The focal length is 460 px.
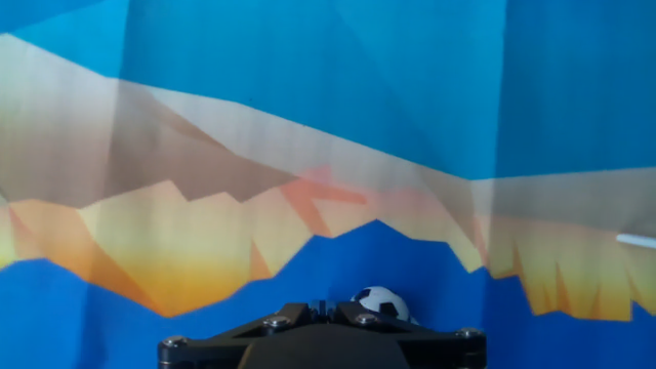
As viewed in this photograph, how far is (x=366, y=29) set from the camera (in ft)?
0.889

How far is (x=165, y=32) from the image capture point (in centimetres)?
25.5

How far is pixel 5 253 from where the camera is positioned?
0.793 ft

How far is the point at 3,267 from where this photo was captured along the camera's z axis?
0.241 metres

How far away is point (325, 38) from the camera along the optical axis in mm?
269

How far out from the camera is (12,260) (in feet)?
0.795

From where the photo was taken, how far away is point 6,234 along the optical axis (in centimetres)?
24.2

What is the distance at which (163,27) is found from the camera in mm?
255
